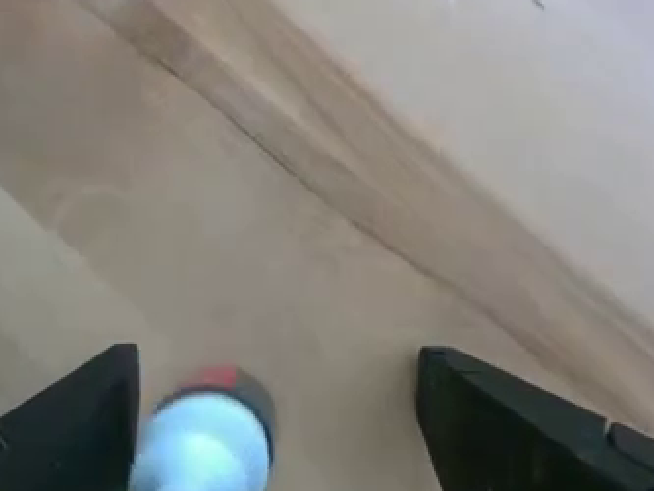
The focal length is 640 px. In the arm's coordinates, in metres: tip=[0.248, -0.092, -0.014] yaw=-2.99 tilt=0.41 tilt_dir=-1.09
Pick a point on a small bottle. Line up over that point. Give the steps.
Small bottle: at (203, 458)
Spot straight below the gripper: (296, 376)
Error right in the picture ≈ -0.009 m
Error up in the picture ≈ -0.004 m
Picture right, in the arm's axes = (cos(yaw), sin(yaw)) = (cos(-2.99), sin(-2.99)) = (-0.989, -0.151)
Picture up, in the arm's axes = (-sin(yaw), cos(yaw)) = (0.151, -0.989)
Move = error right · picture right + error up · picture up = -0.009 · (-0.989, -0.151) + (-0.004) · (0.151, -0.989) = (0.008, 0.005) m
Target = tip + move = (0.248, -0.092) + (0.008, 0.005) = (0.256, -0.087) m
Length of the move = √(0.008² + 0.005²) = 0.009 m
Lined up already (within 0.02 m)? 0.009 < 0.02, so yes
